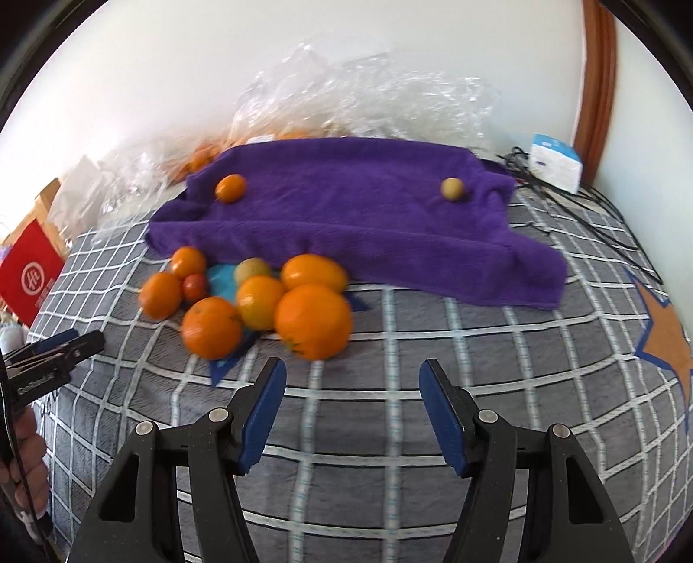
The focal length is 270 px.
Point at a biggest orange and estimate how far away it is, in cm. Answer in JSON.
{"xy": [311, 317], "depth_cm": 13.2}
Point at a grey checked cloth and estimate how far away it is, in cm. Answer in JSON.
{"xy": [352, 480], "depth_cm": 10.5}
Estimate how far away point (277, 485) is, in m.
0.102
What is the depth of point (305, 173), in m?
0.305
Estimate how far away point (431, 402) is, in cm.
9.3
